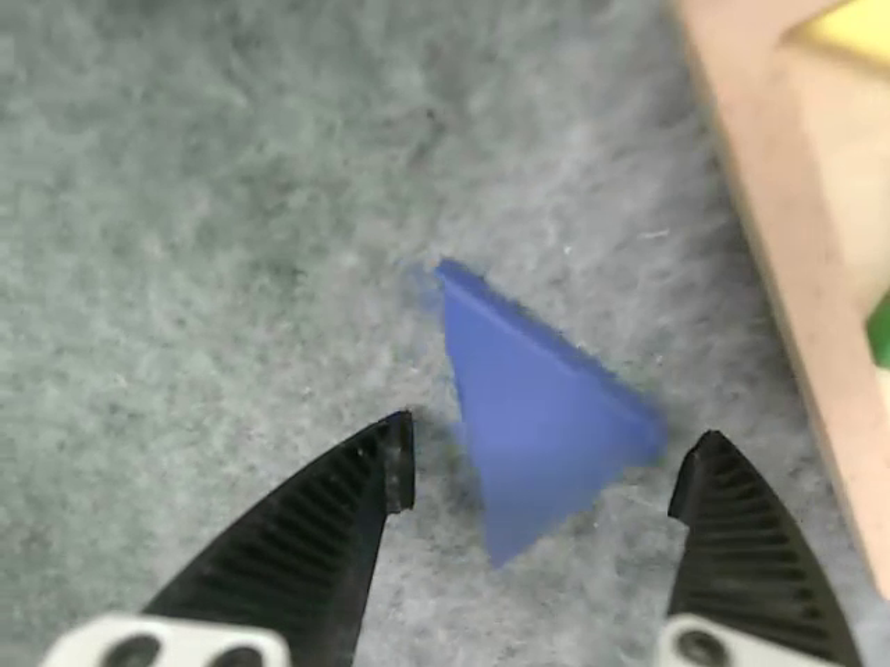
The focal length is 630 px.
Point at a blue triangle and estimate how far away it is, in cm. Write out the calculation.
Location: (554, 427)
Endpoints: (461, 415), (619, 382)
Apparent size = sqrt((619 - 461)**2 + (415 - 382)**2) = 161 px
Actual size ~ 3.1 cm
Depth = focal length * actual size / apparent size = 630 * 3.1 / 161 = 12.1 cm
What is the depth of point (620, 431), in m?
0.12
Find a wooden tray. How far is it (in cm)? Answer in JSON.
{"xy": [798, 110], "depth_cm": 8.5}
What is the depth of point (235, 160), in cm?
10.1
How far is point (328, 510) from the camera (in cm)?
9.8
